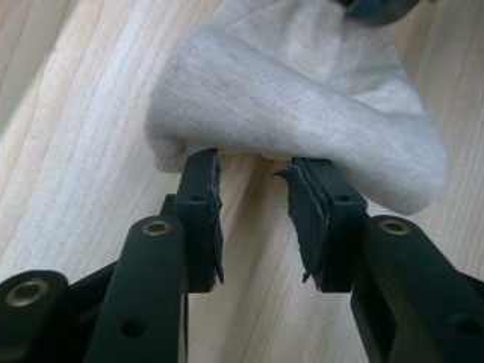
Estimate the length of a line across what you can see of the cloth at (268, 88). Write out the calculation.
Real size ≈ 7.6 cm
Endpoints: (164, 70), (430, 118)
Size in pixels = √((430 − 164)² + (118 − 70)²) = 270 px
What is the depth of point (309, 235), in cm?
8.7
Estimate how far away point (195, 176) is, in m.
0.086
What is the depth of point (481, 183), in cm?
13.5
